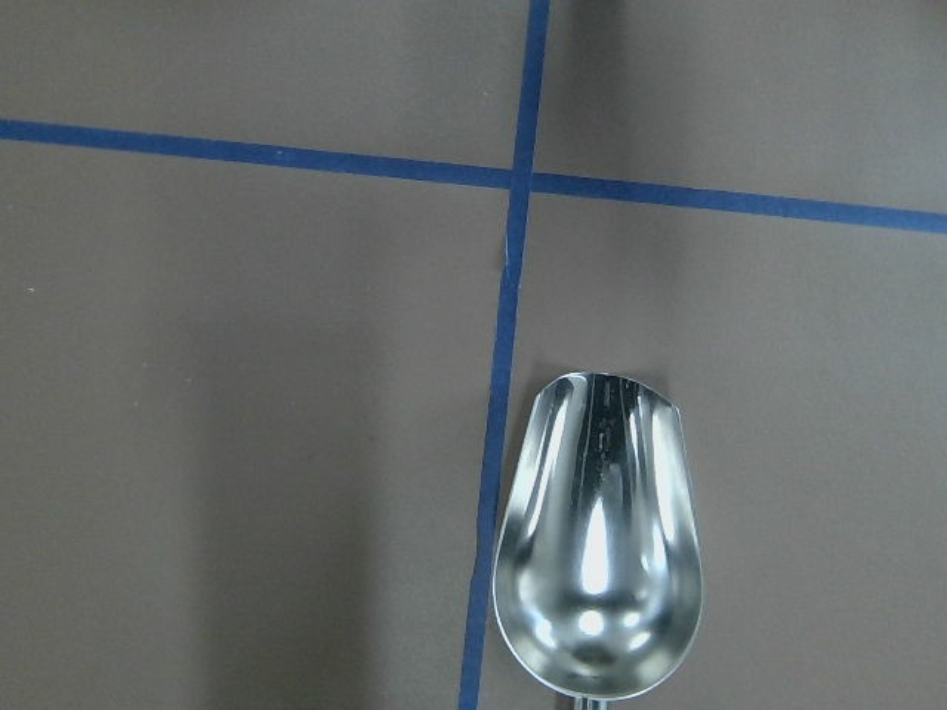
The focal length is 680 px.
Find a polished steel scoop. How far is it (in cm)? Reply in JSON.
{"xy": [600, 549], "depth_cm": 33.4}
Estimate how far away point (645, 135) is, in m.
0.348
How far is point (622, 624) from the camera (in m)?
0.331
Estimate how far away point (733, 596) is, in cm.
35.3
